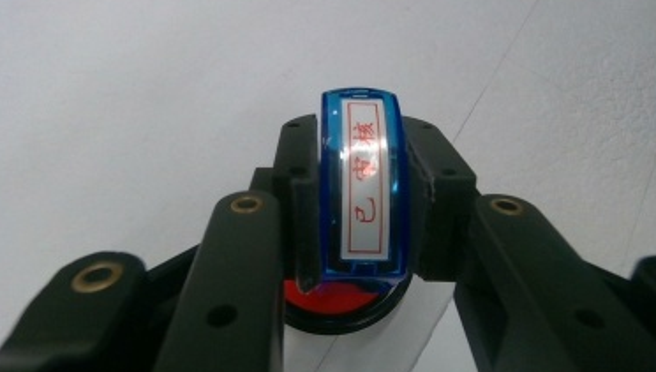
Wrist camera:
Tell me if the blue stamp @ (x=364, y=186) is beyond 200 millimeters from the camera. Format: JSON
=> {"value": false}
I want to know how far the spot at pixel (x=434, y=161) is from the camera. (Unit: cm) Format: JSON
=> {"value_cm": 9.0}
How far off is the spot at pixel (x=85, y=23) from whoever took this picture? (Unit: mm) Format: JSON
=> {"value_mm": 190}
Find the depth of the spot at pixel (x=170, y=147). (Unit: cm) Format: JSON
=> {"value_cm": 17.0}
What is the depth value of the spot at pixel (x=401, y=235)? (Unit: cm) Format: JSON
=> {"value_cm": 9.7}
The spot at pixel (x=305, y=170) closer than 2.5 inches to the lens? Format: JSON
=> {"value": false}
